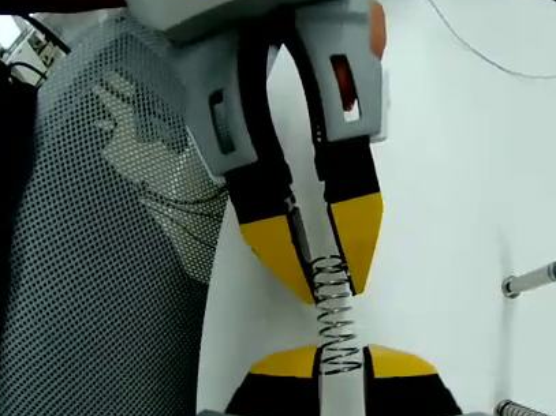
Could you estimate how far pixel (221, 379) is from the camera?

roughly 176 millimetres

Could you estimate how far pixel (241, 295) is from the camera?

roughly 197 millimetres

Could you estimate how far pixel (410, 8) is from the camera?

roughly 307 millimetres

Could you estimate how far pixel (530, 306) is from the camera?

roughly 138 millimetres

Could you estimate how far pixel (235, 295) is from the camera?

roughly 198 millimetres

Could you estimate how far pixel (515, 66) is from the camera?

roughly 228 millimetres

